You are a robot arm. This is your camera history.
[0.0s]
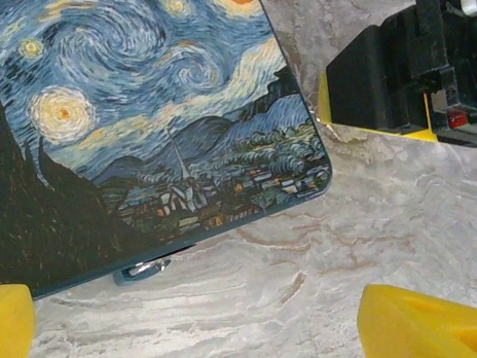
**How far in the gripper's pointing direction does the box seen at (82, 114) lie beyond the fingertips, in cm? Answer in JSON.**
{"estimate_cm": 7.7}

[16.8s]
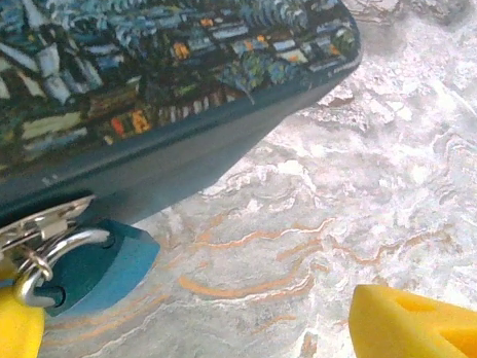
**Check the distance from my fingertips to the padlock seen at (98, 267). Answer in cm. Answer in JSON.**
{"estimate_cm": 2.4}

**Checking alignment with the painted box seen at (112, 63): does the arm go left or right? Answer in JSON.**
{"estimate": "left"}

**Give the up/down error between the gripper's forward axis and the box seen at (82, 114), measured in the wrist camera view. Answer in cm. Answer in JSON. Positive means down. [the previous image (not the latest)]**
{"down_cm": -1.9}

